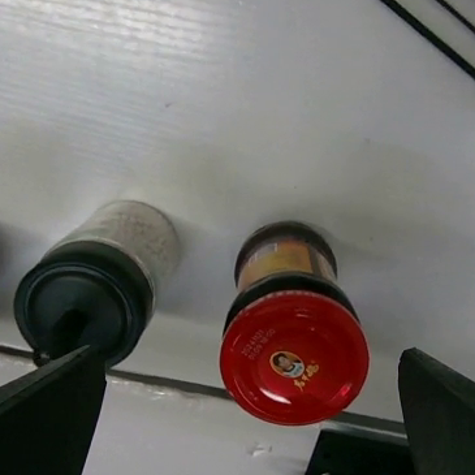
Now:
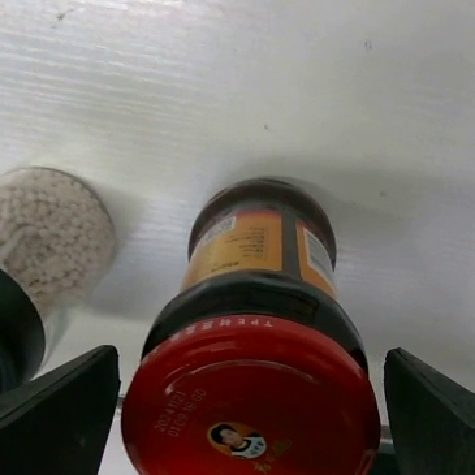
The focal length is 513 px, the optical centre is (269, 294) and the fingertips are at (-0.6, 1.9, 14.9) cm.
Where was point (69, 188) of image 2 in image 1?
[155, 216]
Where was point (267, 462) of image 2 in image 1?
[302, 380]
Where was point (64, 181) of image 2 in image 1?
[151, 212]
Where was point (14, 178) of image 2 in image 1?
[120, 207]
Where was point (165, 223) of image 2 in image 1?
[218, 247]
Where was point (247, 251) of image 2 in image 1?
[290, 262]
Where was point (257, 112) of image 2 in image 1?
[289, 177]
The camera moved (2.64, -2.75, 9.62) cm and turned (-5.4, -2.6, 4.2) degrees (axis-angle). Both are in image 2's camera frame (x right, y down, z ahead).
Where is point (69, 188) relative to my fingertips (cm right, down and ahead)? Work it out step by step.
Match in image 1: (155, 216)
Lens distortion: small
With the camera's turn undone = (155, 216) rotated by (5.4, 2.6, -4.2) degrees = (170, 175)
Parallax in x = 170 - 69 = 101 px
Pixels from centre = 170 - 269 = -99 px
Depth = (focal length × move right - pixels from centre × move ahead) / parallax = (513 × 2.64 - (-99) × 9.62) / 101 = (1354.32 - (-952.38)) / 101 = 2306.7 / 101 = 22.8 cm
Right of the camera = (x - centre x) × depth / focal length = (69 - 269) × 22.8 / 513 = -8.9 cm
Down from the camera = (y - centre y) × depth / focal length = (188 - 294) × 22.8 / 513 = -4.7 cm
Offset = (right, down, depth) - fingertips = (-8.9, -4.7, 22.8) - (-0.6, 1.9, 14.9) = (-8.3, -6.6, 7.9) cm
Between the fingers? no
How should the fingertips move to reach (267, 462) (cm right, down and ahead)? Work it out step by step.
Match in image 1: (302, 380)
Lens distortion: small
With the camera's turn undone = (302, 380) rotated by (5.4, 2.6, -4.2) degrees = (329, 328)
Parallax in y = 328 - 462 = -134 px
Pixels from centre = 328 - 294 = 34 px
Depth = (focal length × move down - pixels from centre × move ahead) / parallax = (513 × (-2.75) - 34 × 9.62) / (-134) = (-1410.75 - 327.08) / (-134) = -1737.83 / (-134) = 13.0 cm
Right of the camera = (x - centre x) × depth / focal length = (267 - 269) × 13.0 / 513 = -0.1 cm
Down from the camera = (y - centre y) × depth / focal length = (462 - 294) × 13.0 / 513 = 4.3 cm
Offset = (right, down, depth) - fingertips = (-0.1, 4.3, 13.0) - (-0.6, 1.9, 14.9) = (0.5, 2.4, -1.9) cm
Between the fingers? maybe
